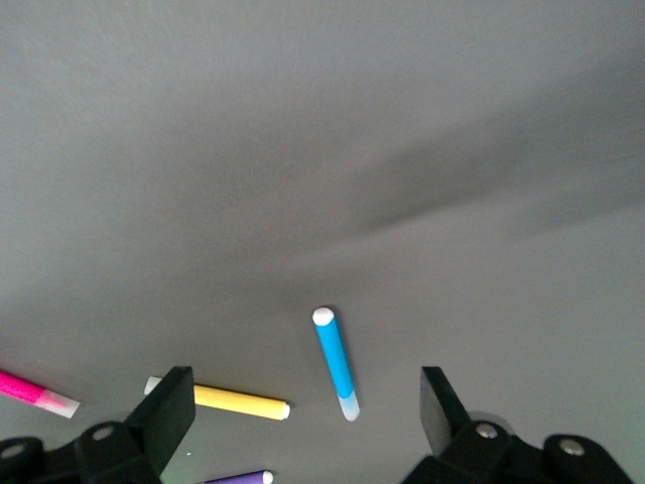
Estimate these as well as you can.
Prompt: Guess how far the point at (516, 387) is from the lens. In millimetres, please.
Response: Its depth is about 327 mm.

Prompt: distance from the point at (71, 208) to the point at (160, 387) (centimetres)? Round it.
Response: approx 17 cm

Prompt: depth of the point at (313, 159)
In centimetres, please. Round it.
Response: That's 22 cm.

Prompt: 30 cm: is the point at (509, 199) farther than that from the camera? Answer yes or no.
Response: No.

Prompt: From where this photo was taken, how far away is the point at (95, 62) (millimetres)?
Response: I'd estimate 194 mm.

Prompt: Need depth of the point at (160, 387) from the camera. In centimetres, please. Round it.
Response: Maybe 13 cm.

